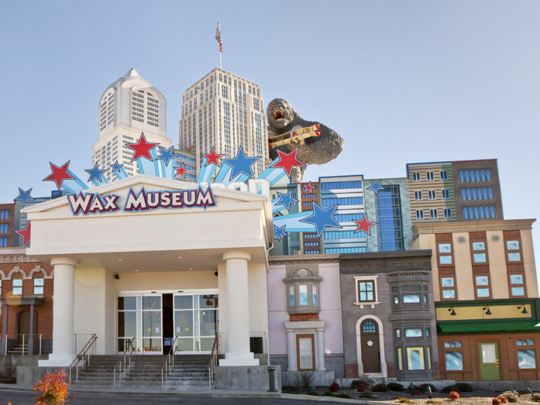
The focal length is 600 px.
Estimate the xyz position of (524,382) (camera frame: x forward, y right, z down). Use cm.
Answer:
(3077, 1310, 927)

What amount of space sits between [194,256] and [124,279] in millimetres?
5975

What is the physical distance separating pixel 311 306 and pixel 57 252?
43.9 feet

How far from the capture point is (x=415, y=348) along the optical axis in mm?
30984

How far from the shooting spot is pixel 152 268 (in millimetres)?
30750

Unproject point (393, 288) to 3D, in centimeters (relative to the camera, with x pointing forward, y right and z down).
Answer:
(3219, 664, 464)

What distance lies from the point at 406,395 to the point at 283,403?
785cm

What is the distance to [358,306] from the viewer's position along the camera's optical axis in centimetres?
3212

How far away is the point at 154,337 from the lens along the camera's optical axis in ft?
102

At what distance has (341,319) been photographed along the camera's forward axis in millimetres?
32219

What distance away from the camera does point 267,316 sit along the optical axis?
31422 mm

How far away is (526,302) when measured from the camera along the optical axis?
32500 millimetres

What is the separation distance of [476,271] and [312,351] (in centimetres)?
1021

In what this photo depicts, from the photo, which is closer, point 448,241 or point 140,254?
point 140,254

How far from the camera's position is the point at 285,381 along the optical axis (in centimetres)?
3070

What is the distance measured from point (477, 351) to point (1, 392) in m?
23.1

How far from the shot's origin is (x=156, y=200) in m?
26.8

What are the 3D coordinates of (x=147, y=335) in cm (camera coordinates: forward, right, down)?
(3130, -642, 699)

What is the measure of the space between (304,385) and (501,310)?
38.9 feet

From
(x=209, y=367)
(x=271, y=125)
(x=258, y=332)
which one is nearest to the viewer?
(x=209, y=367)

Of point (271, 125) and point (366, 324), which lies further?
point (271, 125)

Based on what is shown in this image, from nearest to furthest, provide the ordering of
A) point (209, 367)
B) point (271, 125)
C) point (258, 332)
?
point (209, 367) → point (258, 332) → point (271, 125)
